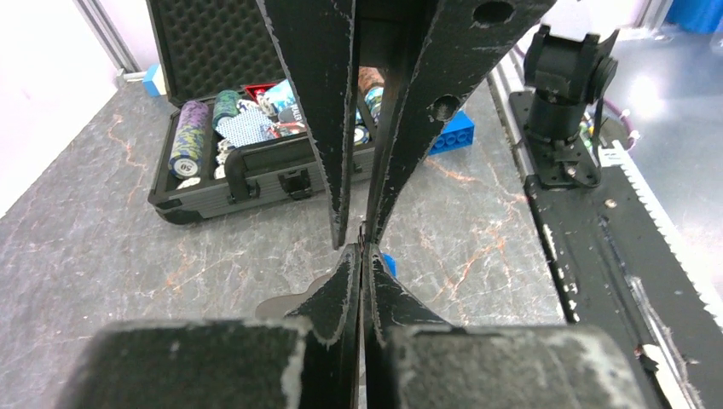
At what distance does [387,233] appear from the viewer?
0.418 m

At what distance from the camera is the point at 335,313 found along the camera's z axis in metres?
0.082

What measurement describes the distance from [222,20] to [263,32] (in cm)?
6.8

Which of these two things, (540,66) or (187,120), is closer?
(540,66)

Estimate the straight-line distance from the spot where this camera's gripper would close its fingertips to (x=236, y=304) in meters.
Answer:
0.279

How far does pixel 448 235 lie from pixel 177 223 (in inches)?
12.45

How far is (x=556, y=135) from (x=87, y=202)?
63.4 cm

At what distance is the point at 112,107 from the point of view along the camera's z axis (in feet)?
2.228

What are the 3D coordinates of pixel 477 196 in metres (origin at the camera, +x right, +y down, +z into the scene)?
(0.132, -0.011, 0.441)

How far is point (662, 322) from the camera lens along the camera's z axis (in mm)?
318

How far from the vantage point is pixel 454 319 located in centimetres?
34.4

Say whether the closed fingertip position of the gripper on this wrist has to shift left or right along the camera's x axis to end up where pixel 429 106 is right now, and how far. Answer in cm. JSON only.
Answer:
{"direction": "right", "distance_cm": 1.9}

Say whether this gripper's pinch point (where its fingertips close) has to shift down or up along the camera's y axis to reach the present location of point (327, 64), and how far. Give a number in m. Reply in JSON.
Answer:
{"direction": "up", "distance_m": 0.053}

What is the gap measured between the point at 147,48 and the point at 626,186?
2.866 ft

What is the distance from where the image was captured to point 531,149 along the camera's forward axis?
1.533 ft

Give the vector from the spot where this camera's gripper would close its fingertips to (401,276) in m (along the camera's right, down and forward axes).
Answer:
(0.037, 0.054, 0.230)

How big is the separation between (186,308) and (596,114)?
0.508 metres

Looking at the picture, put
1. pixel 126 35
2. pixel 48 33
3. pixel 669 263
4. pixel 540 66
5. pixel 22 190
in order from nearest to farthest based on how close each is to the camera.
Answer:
pixel 669 263 < pixel 540 66 < pixel 22 190 < pixel 48 33 < pixel 126 35

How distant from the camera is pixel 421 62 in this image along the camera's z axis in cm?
8.8

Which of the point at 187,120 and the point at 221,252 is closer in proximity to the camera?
the point at 221,252

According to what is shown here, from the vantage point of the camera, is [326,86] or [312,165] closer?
[326,86]

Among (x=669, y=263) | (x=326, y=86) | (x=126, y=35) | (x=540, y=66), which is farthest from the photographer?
(x=126, y=35)

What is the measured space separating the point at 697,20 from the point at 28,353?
1038mm

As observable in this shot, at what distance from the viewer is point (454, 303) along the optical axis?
35.4 cm

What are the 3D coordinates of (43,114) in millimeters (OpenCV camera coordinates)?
(-531, -150, 600)

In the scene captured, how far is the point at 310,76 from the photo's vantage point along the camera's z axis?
3.65 inches

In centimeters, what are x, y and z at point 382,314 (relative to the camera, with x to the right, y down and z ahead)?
(0.3, 2.4, 8.1)
